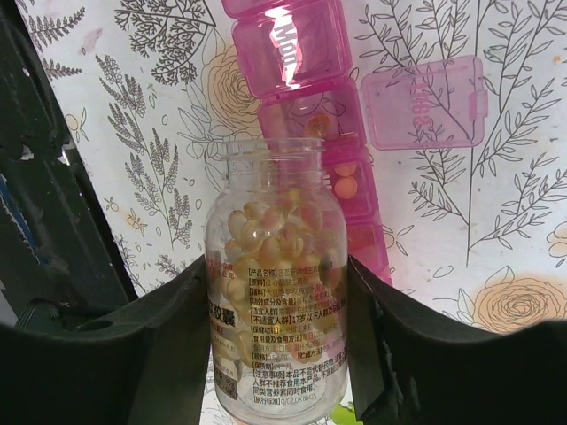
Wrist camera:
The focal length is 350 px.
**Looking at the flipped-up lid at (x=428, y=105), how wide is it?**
4.5 cm

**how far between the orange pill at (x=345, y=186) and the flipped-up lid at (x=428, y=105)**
4.6 cm

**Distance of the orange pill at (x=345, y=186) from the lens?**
14.2 cm

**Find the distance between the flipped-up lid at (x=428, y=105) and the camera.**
14.0 cm

